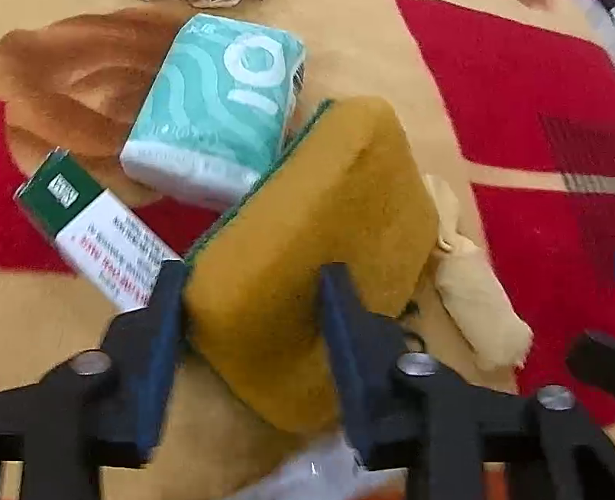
The straight-line distance between the surface at (610, 423) and the surface at (431, 14) is 25.7 centimetres.
The straight-line distance between the surface at (82, 260) and the surface at (299, 212) is 6.9 centimetres.
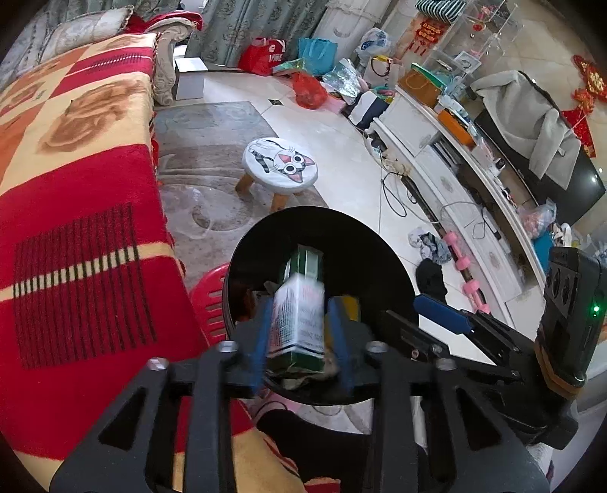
The straight-line distance between the surface at (229, 232) and the surface at (176, 280) is 61.4 centimetres.
The straight-line distance between the surface at (400, 200) and the surface at (393, 308) is 114.9 centimetres.
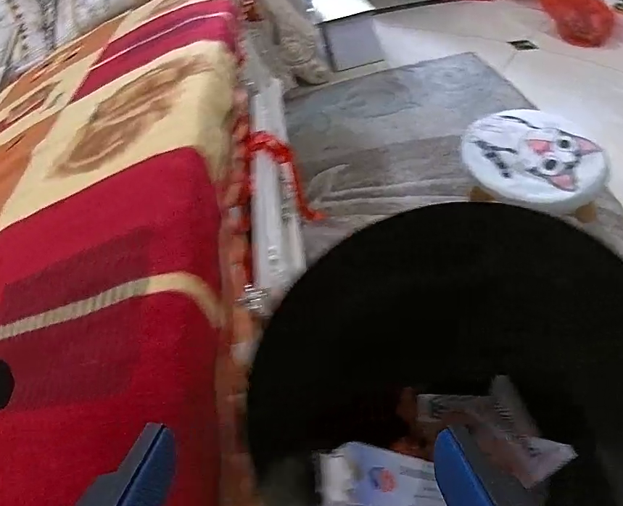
The straight-line distance between the surface at (275, 140) and the surface at (267, 349) is 53.3 centimetres.
The straight-line distance between the surface at (386, 267) and the surface at (53, 3) is 207.1 centimetres.
